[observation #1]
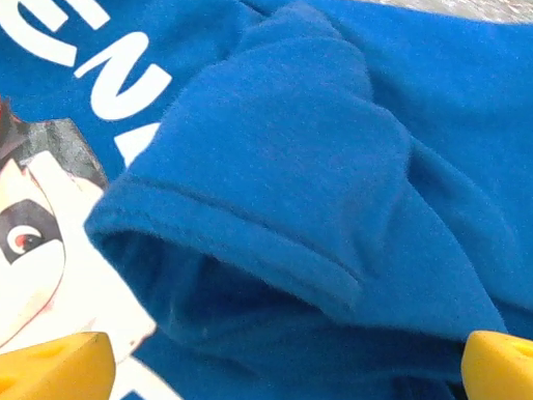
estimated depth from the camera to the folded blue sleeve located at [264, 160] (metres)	0.09
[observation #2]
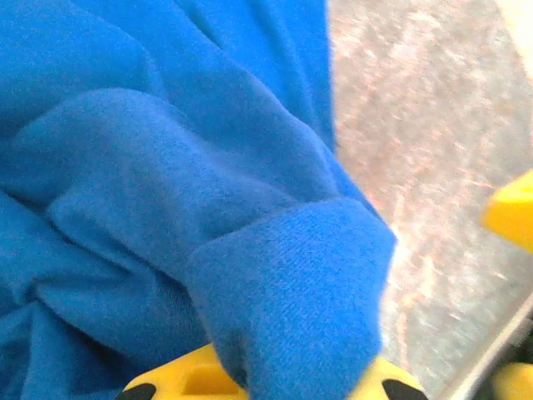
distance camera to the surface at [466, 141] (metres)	0.39
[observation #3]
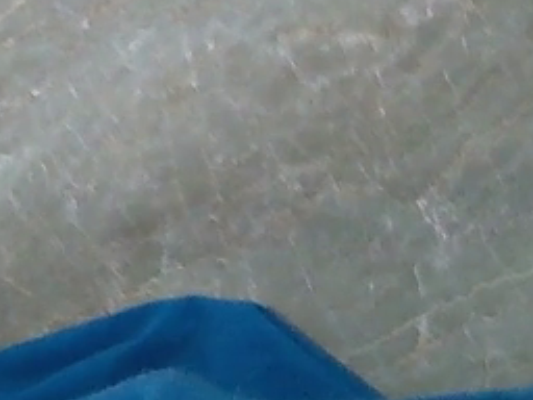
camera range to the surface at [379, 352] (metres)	0.31
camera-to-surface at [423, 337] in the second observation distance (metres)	0.31
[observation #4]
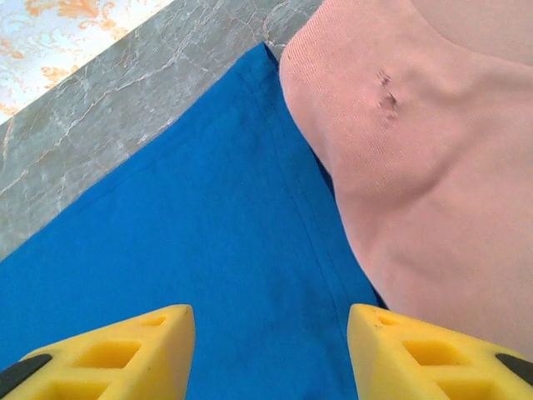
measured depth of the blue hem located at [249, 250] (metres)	0.16
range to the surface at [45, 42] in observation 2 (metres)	0.17
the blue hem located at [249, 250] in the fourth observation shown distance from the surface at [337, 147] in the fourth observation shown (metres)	0.07
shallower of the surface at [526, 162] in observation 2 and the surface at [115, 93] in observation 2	surface at [115, 93] in observation 2
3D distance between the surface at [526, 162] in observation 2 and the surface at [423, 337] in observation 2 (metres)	0.28
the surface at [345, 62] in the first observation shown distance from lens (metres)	0.12
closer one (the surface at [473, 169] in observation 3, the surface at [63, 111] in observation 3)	surface at [473, 169] in observation 3
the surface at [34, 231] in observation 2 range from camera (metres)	0.15
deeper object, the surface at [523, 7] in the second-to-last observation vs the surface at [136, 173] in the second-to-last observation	surface at [136, 173] in the second-to-last observation
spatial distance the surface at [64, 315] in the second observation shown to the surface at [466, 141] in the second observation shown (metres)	0.40
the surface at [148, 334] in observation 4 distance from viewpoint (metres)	0.07
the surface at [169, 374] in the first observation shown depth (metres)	0.13
